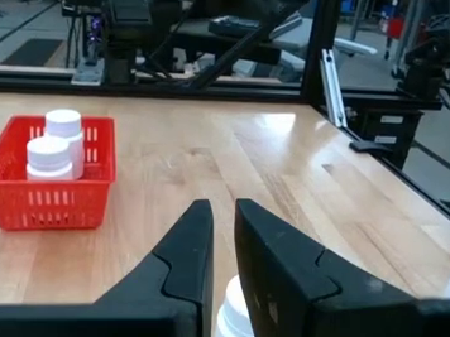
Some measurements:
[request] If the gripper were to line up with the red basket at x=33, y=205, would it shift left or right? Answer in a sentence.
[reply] From the hand's current position, the red basket at x=33, y=205 is to the left.
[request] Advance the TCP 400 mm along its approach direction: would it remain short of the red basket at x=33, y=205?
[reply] nope
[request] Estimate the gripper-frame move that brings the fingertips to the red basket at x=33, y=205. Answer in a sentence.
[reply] The hand-frame displacement from the fingertips to the red basket at x=33, y=205 is 138 mm to the left, 116 mm down and 213 mm forward.
